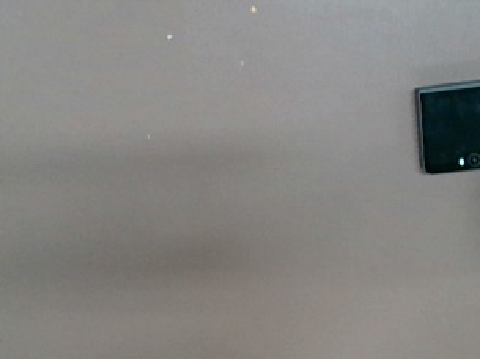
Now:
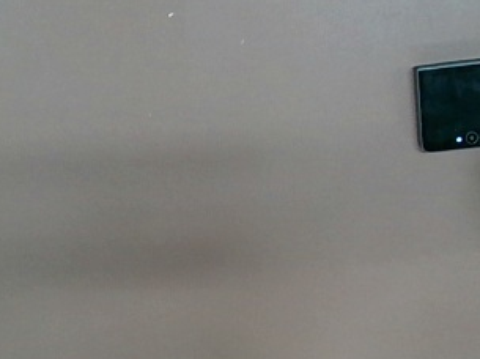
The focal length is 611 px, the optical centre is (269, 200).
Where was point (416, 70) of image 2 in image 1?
[418, 91]
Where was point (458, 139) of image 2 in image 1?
[461, 161]
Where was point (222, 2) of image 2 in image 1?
[222, 23]
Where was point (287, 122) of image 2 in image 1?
[287, 143]
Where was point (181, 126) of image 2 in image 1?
[181, 148]
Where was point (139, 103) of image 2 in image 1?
[138, 125]
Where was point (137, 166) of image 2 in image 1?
[136, 188]
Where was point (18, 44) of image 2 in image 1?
[16, 66]
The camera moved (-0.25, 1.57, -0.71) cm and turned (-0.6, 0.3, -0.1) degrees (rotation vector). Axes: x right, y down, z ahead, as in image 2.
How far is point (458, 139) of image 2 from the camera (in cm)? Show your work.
Match in image 1: (461, 161)
Lens distortion: small
Corrected for the turn = (461, 161) rotated by (0.6, -0.3, 0.1) degrees = (458, 155)
Disparity in y = 155 - 139 = 16 px
Pixels from centre = 155 - 200 = -45 px
Depth = (focal length * move down - pixels from centre * move ahead) / disparity = (611 * 1.57 - (-45) * (-0.71)) / 16 = (959.27 - 31.95) / 16 = 927.32 / 16 = 58.0 cm
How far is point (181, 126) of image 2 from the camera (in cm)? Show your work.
Match in image 1: (181, 148)
Lens distortion: small
Corrected for the turn = (181, 148) rotated by (0.6, -0.3, 0.1) degrees = (178, 141)
Disparity in y = 141 - 126 = 15 px
Pixels from centre = 141 - 200 = -59 px
Depth = (focal length * move down - pixels from centre * move ahead) / disparity = (611 * 1.57 - (-59) * (-0.71)) / 15 = (959.27 - 41.89) / 15 = 917.38 / 15 = 61.2 cm
